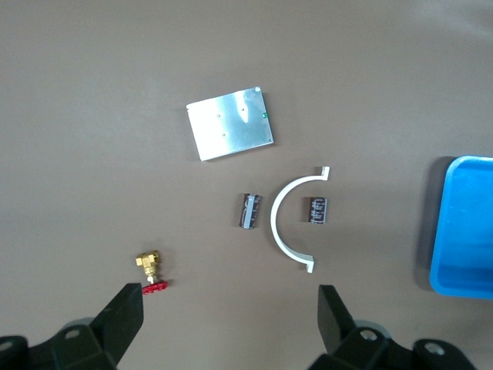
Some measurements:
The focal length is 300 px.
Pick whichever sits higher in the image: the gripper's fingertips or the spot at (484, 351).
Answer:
the gripper's fingertips
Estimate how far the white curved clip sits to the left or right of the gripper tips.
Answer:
right: 11.5 centimetres
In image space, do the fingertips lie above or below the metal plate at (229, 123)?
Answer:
below
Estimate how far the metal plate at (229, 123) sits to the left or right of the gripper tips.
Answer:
left: 2.3 centimetres
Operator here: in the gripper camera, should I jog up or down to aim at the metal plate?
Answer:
up
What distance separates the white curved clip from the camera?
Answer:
~55.8 centimetres
